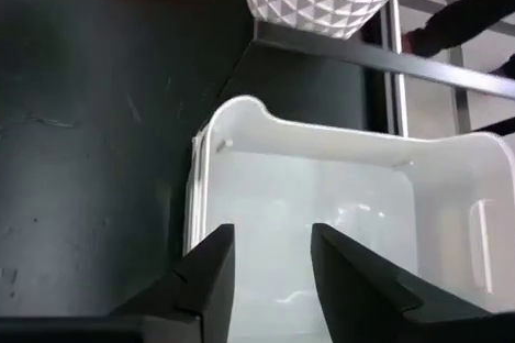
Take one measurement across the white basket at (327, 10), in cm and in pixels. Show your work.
Real size ≈ 11.3 cm
Edge pixels: (252, 12), (376, 12)
Apparent size = 376 - 252 = 124 px
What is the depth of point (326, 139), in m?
0.24
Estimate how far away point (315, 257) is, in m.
0.10
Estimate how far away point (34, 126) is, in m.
0.28
